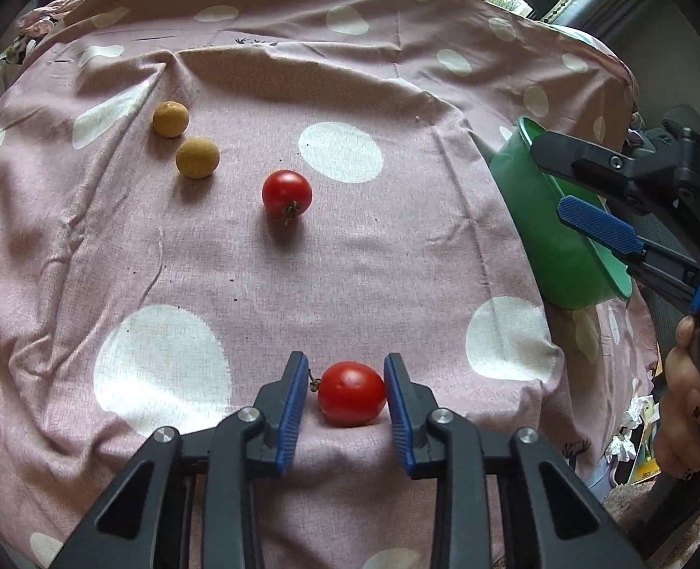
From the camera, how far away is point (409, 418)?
0.08m

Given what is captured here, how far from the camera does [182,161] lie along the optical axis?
13.1cm

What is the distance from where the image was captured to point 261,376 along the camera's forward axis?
120mm

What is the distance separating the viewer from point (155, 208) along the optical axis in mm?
130

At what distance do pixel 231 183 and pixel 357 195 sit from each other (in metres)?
0.08

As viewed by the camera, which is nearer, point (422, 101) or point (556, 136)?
point (556, 136)

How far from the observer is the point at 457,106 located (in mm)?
317

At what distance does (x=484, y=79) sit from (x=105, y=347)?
1.986 feet

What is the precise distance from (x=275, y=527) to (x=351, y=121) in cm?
27.0

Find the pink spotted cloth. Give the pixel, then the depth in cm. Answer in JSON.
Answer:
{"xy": [236, 282], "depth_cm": 13.3}

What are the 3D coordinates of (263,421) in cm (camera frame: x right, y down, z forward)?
(-2.5, 4.0, 7.5)

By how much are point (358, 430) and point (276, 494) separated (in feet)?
0.14

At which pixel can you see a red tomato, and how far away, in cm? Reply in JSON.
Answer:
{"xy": [350, 394], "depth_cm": 10.8}

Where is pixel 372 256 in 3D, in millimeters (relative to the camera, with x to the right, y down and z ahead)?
(13, -17, 168)

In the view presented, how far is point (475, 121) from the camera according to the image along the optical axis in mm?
323

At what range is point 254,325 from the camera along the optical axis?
0.421 feet

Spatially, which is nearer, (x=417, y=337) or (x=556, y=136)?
(x=556, y=136)

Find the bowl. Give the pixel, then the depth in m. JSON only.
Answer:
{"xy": [549, 235], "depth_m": 0.169}

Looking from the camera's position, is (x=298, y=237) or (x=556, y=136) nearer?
(x=556, y=136)

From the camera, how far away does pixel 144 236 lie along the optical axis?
123mm
